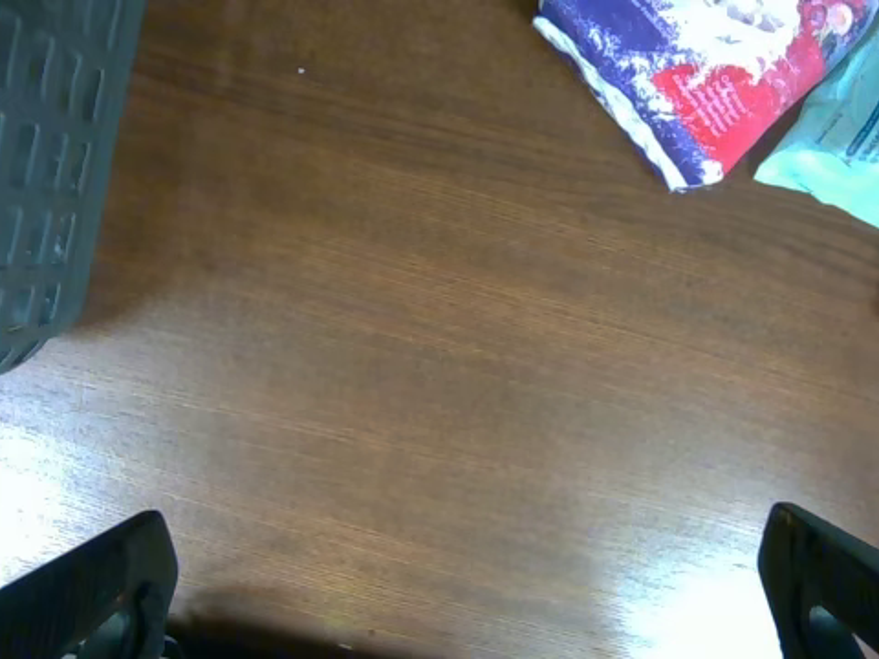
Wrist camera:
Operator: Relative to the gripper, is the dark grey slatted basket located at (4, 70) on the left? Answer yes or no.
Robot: Yes
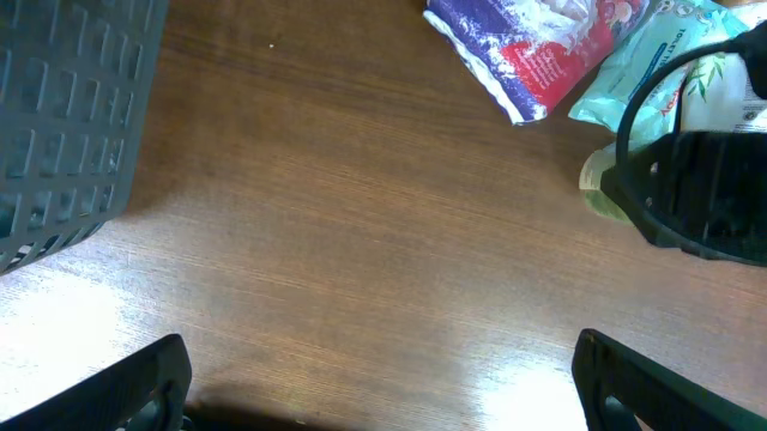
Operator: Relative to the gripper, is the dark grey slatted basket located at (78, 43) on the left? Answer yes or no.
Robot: Yes
